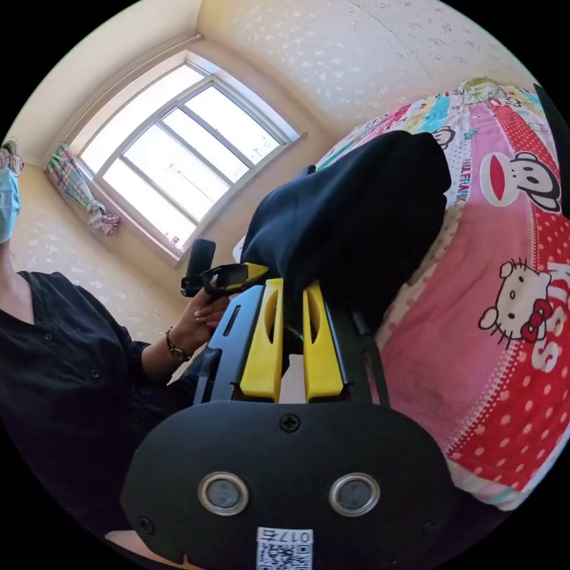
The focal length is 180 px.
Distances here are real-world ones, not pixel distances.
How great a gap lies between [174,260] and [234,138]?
1.666m

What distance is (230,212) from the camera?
5.928 ft

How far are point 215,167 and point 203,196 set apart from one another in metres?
0.379

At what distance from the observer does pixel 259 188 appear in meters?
1.805

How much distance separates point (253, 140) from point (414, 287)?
8.424 ft

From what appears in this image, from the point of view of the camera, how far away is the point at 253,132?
184.7 cm

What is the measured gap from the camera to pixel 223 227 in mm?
1832

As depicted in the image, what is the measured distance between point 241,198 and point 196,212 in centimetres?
57.0

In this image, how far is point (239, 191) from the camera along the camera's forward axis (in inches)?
69.47

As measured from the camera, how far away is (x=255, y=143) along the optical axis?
1899 mm

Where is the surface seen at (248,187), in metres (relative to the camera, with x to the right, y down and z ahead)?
(-0.397, -1.044, 1.776)

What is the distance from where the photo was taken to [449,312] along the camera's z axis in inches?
6.03

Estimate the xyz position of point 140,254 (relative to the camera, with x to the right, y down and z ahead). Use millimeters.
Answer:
(-1591, -336, 1614)

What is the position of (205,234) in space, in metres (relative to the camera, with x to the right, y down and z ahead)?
(-0.849, -0.543, 1.794)

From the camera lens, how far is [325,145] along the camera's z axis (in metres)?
1.836

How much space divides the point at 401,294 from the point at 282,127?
8.310 ft

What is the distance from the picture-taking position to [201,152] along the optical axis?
170.3 centimetres

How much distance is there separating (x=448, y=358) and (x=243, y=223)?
1.995 metres
